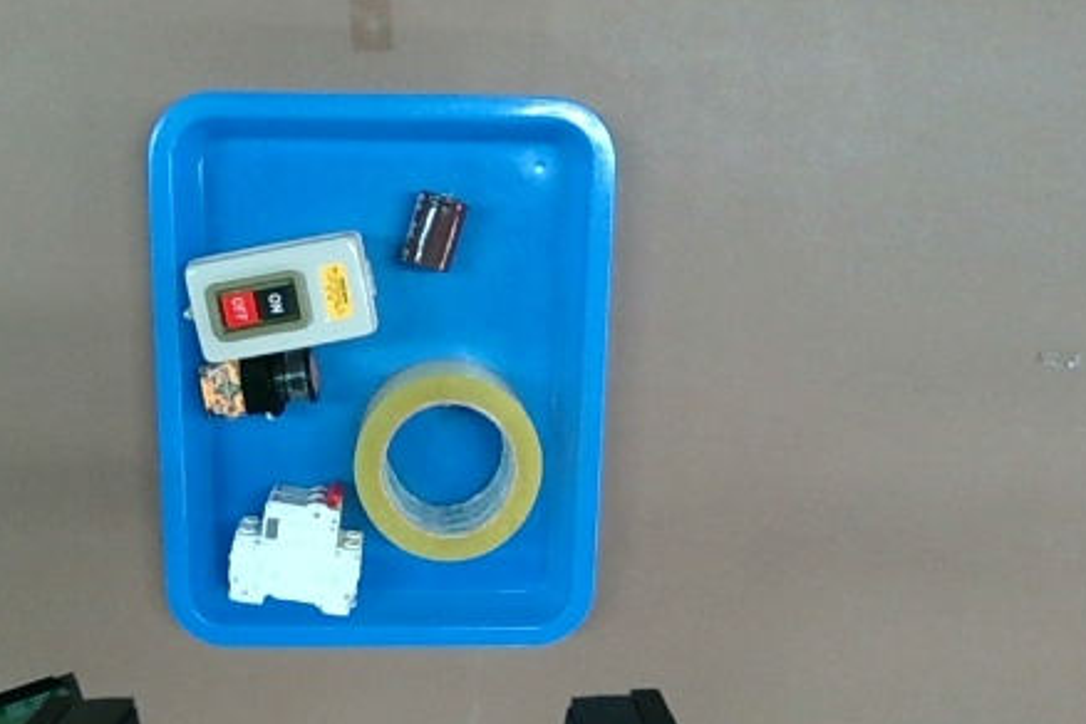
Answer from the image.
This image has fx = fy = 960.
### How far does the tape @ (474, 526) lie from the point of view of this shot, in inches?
22.7in

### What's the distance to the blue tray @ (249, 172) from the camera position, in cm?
56.7cm

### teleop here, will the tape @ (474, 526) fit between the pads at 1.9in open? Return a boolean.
False

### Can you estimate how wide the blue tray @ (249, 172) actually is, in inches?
10.3in

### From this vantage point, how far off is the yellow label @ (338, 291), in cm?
53.4cm

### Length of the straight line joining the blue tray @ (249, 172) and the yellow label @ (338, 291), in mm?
98mm

